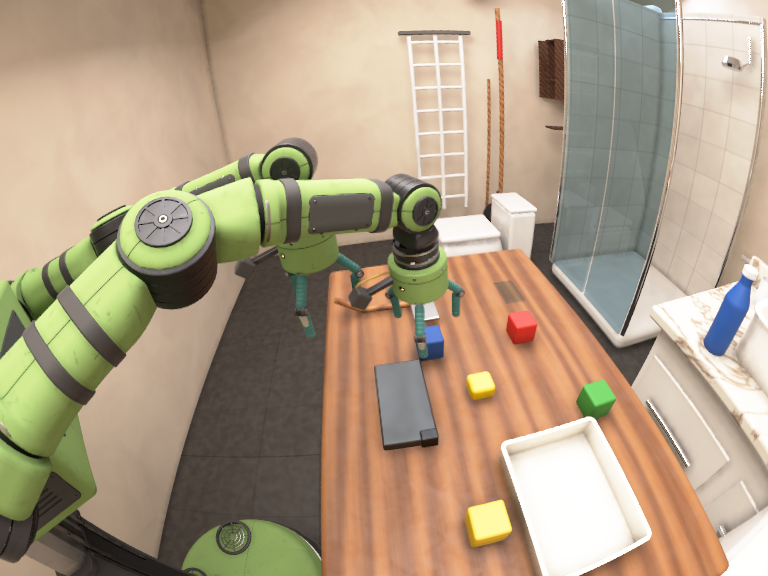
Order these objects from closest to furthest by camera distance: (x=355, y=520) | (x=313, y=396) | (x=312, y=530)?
(x=355, y=520) → (x=312, y=530) → (x=313, y=396)

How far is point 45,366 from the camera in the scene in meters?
0.15

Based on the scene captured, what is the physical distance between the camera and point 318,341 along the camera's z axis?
2030 millimetres

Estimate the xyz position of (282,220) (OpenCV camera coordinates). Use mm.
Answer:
(-98, -65, 312)

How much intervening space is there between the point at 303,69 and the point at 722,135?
299.8 cm

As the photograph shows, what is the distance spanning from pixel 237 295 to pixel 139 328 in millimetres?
2504

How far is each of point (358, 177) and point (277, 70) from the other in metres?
1.14

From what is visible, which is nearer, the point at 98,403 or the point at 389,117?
the point at 98,403

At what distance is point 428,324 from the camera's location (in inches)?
29.50

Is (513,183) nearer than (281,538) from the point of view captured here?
No

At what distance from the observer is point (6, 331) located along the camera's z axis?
22.3 centimetres

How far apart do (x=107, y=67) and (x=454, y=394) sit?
1.88 meters

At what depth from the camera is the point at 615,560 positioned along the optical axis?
27.9cm

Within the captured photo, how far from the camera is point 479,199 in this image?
295.4 cm

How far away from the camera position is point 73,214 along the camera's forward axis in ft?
2.87

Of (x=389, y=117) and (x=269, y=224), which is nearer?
(x=269, y=224)

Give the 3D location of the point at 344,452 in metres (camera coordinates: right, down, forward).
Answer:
(-0.064, 0.267, 0.503)

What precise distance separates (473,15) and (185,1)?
2.21 metres

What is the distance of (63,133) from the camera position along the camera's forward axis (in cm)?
76.9

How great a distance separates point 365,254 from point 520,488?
8.465 feet

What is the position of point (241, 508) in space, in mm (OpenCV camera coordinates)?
(-611, 946, 1151)

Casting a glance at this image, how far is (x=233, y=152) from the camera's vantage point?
2490 millimetres

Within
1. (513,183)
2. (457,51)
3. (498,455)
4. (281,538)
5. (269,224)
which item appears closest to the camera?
(269,224)
